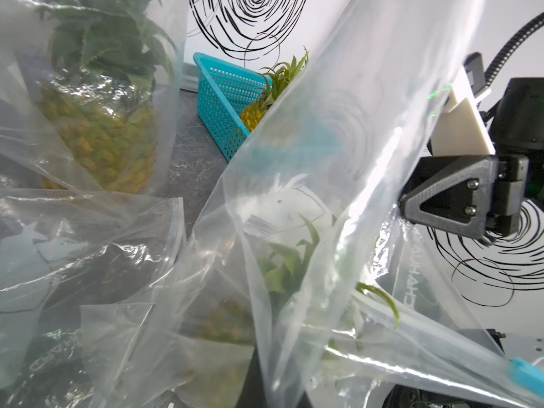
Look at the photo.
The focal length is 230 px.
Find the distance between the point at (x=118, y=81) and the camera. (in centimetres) ~17.5 centimetres
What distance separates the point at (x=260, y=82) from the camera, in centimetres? ~60.1 centimetres
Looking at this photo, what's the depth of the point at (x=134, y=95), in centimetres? ~19.5 centimetres
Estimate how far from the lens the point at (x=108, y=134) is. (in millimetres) ~207 millimetres
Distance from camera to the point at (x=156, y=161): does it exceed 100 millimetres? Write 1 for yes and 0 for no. 1
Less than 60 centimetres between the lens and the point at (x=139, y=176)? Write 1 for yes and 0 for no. 1
